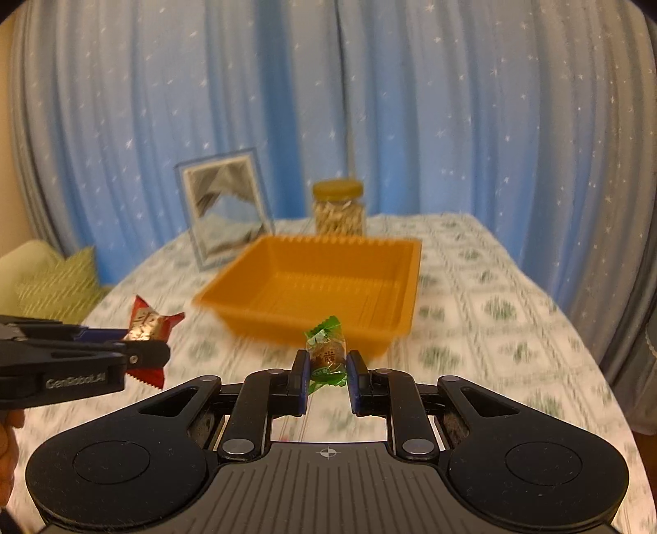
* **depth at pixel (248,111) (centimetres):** 74.4
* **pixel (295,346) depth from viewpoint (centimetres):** 37.8
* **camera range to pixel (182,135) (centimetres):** 78.8
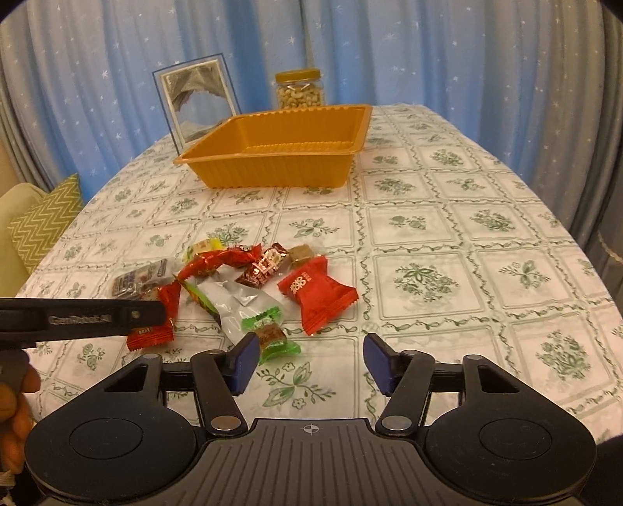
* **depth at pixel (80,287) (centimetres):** 29.3
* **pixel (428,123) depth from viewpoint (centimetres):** 54.2
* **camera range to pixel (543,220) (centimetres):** 26.5
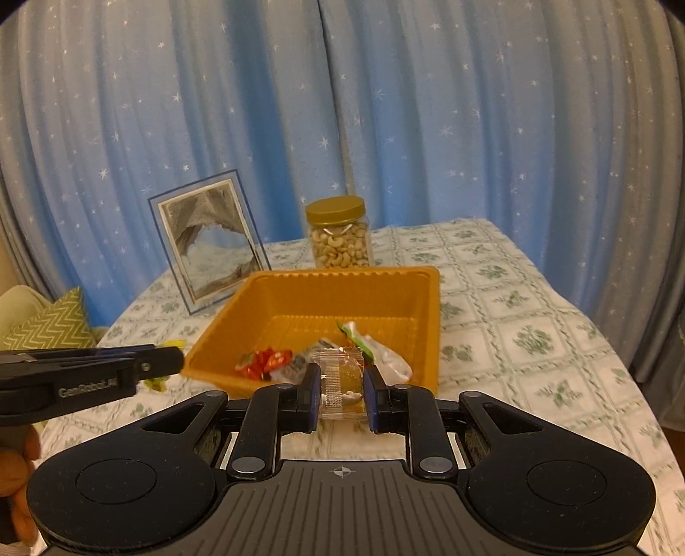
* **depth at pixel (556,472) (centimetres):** 4.6
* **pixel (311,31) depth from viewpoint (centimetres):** 52.0
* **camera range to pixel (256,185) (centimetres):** 77.6
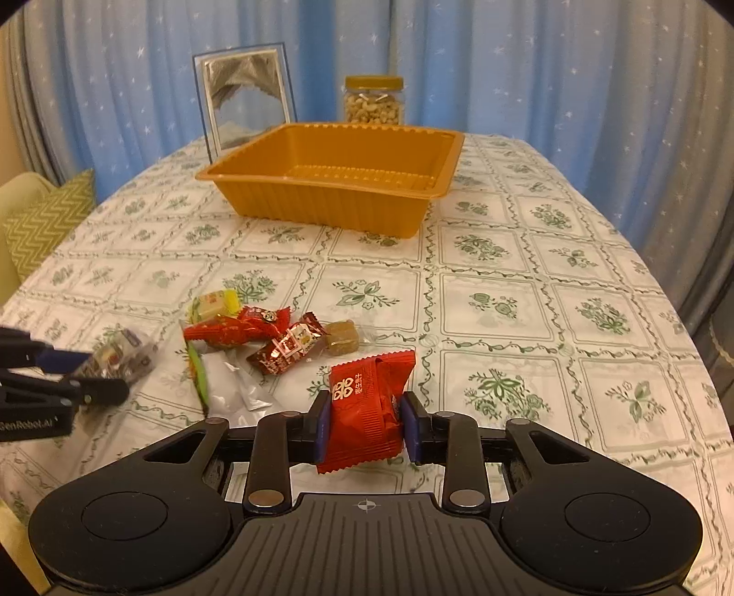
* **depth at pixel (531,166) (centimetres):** 50.7
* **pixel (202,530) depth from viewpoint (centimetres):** 4.5
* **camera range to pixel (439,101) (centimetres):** 71.9
